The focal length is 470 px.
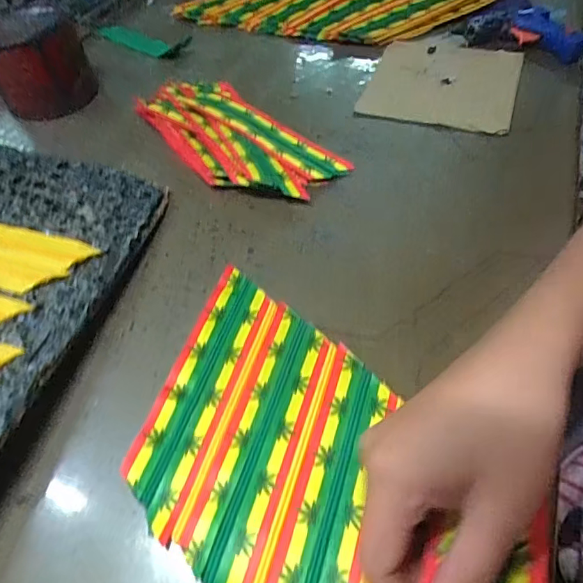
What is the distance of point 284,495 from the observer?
0.888ft

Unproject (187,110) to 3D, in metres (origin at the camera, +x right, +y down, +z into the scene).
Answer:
(-0.107, -0.186, 0.488)

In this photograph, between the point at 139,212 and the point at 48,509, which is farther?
the point at 139,212

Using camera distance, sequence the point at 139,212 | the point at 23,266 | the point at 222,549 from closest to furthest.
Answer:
1. the point at 222,549
2. the point at 23,266
3. the point at 139,212

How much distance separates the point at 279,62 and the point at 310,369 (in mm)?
445

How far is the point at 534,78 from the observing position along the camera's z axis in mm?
499

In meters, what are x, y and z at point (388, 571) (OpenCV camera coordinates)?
(0.037, 0.105, 0.177)

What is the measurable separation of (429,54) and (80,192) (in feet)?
1.430

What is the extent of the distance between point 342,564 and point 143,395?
0.161 metres

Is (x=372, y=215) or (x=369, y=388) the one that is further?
(x=372, y=215)

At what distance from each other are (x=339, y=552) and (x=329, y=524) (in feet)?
0.047

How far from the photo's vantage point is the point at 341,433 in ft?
0.957

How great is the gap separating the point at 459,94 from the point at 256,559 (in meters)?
0.509

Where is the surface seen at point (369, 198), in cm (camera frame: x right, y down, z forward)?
(7.2, -8.6, 43.5)

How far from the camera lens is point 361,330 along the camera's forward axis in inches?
13.21

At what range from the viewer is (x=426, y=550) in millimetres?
198

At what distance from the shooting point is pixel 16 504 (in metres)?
0.281

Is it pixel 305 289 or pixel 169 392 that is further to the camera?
pixel 305 289

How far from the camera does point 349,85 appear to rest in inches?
21.40

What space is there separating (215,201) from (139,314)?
13.0 cm

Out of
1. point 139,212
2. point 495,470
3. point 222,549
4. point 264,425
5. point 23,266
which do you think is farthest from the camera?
point 139,212

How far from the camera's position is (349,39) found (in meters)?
0.603

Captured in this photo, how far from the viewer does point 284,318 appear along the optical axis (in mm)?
346
